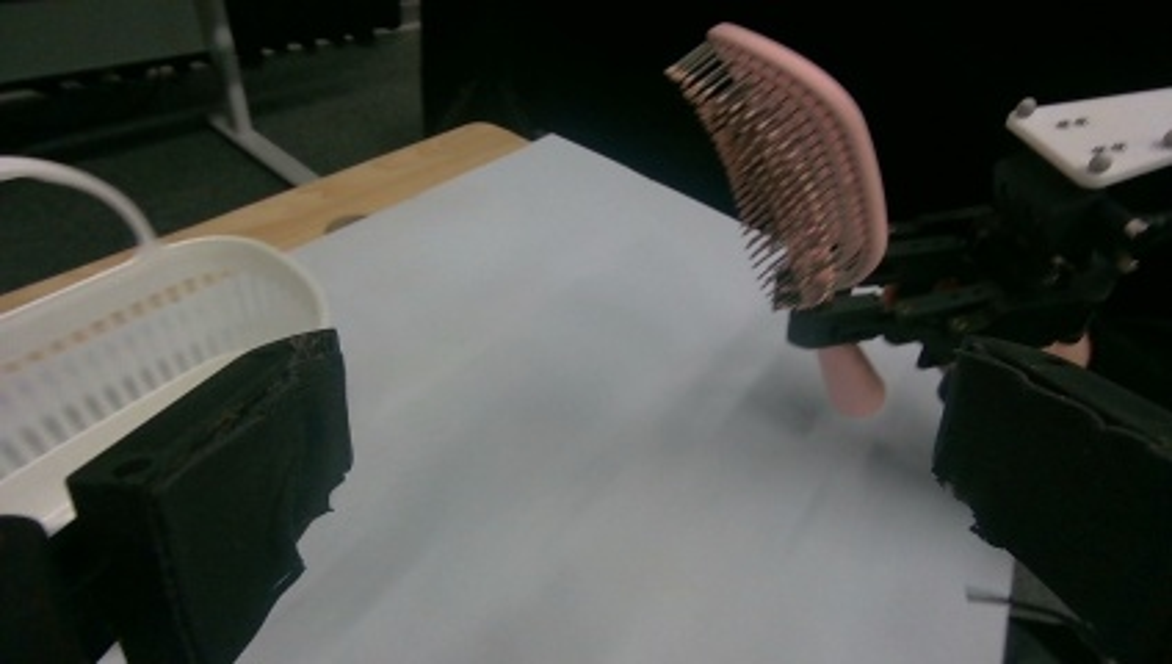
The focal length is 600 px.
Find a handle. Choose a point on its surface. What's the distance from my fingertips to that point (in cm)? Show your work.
Where the fingertips would meet: pixel (637, 372), depth ≈ 11.4 cm
Handle: pixel (855, 391), depth ≈ 31.3 cm
Forward = object depth - fingertip depth = 31.3 - 11.4 = 19.9 cm
Right of the fingertips ≈ 13.1 cm
Down from the fingertips ≈ 2.3 cm
Straight-line distance = √(forward² + right² + down²) = √(19.9² + 13.1² + 2.3²) = 23.9 cm
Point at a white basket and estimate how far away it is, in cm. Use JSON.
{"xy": [114, 341], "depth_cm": 26.8}
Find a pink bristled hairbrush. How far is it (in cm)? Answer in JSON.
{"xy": [778, 114], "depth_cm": 20.8}
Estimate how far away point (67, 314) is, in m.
0.25
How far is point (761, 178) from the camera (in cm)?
22.9
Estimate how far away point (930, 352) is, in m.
0.28
